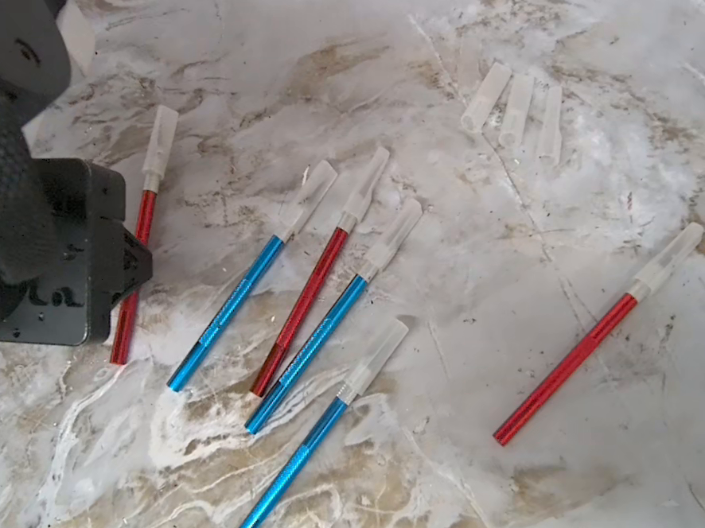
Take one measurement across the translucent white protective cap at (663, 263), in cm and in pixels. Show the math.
Physical span ~ 4.9 cm
Edge pixels: (632, 295), (701, 226)
Span in pixels = sqrt((701 - 632)**2 + (295 - 226)**2) = 98 px
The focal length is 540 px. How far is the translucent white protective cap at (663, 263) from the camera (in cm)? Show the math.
Depth = focal length * physical span / span in pixels = 540 * 4.9 / 98 = 27.0 cm
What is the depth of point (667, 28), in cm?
30.5
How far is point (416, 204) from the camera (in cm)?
28.8
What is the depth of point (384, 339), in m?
0.27
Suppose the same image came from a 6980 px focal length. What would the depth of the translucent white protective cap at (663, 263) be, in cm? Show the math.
Depth = focal length * physical span / span in pixels = 6980 * 4.9 / 98 = 349.0 cm
